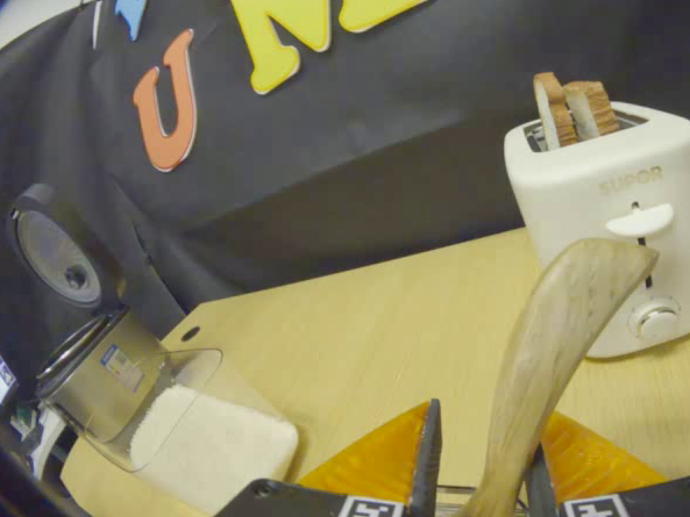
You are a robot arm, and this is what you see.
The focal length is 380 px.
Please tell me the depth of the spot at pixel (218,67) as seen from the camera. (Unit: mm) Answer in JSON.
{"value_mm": 599}
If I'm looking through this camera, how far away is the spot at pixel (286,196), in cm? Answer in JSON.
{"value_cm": 64.5}
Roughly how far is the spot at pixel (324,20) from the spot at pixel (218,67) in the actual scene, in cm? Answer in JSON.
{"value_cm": 26.4}
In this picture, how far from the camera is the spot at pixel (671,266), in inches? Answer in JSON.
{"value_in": 6.6}
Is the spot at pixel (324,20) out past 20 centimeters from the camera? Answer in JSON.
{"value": true}
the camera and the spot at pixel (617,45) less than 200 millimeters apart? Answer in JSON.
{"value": false}
